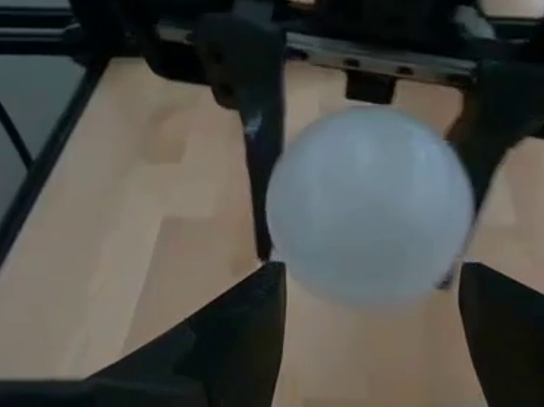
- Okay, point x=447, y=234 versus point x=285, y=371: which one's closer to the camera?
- point x=447, y=234
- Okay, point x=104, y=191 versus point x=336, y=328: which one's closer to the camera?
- point x=336, y=328
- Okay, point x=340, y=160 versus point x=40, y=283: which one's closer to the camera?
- point x=340, y=160
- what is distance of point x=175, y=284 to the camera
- 38.2 centimetres
